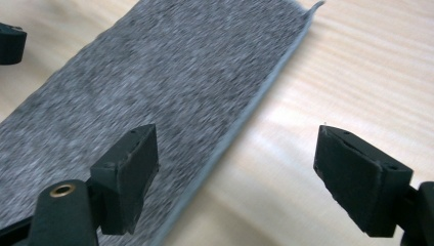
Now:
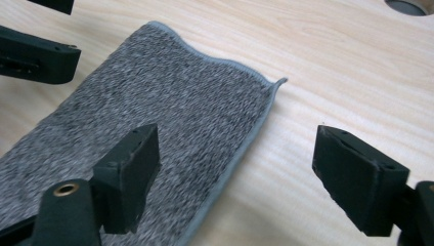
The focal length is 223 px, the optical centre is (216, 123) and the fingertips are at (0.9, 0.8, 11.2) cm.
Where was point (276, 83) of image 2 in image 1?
[314, 6]
